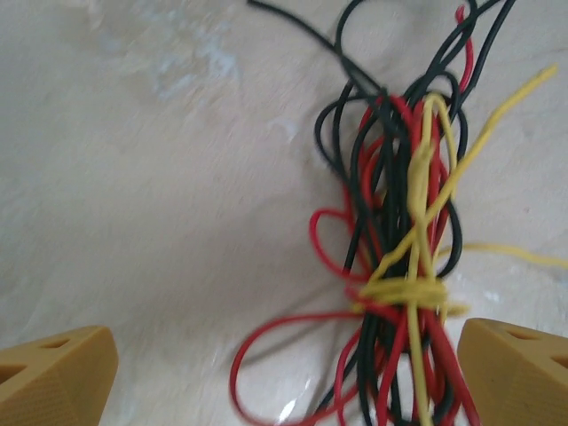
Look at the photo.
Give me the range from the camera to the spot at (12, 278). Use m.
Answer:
0.147 m.
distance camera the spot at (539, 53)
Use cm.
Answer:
18.5 cm.
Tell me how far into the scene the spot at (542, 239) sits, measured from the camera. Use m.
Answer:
0.176 m.
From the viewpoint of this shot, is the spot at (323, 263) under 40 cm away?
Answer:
Yes.
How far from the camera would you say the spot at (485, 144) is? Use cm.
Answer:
17.7 cm.
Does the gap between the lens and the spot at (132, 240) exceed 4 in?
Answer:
Yes.
